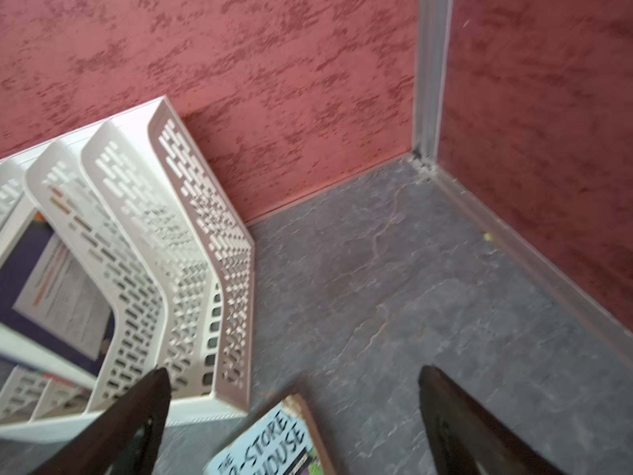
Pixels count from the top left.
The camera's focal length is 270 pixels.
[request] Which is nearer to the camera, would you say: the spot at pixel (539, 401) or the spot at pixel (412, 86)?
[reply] The spot at pixel (539, 401)
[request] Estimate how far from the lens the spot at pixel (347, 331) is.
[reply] 36.6 cm
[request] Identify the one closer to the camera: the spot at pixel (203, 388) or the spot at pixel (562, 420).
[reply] The spot at pixel (562, 420)
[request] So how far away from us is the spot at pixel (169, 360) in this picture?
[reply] 38.1 cm
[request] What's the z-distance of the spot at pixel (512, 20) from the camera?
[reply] 33.1 cm
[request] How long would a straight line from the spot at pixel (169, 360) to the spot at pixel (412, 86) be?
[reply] 58.8 cm
